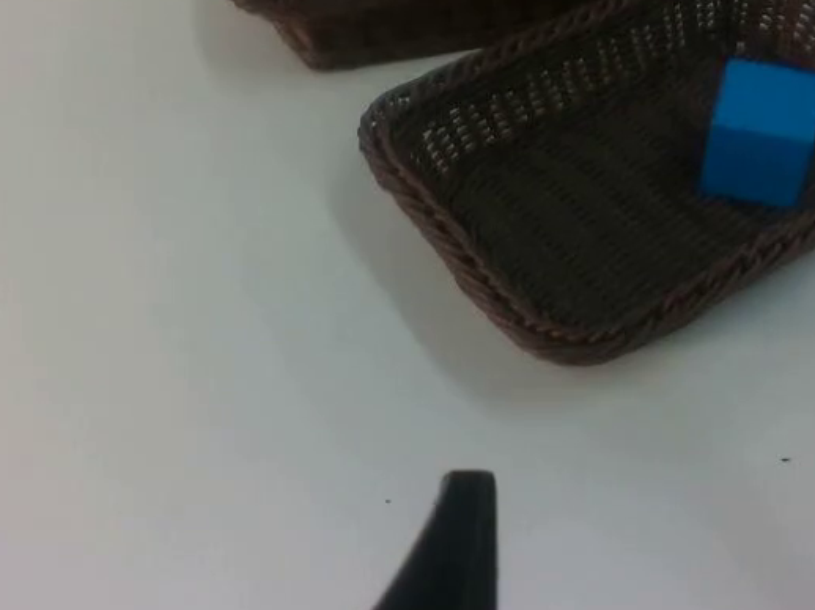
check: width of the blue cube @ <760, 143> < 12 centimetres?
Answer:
Yes.
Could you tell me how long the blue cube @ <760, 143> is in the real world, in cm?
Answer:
Somewhere around 6.9 centimetres.
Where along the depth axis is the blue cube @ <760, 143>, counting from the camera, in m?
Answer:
0.476 metres or so.
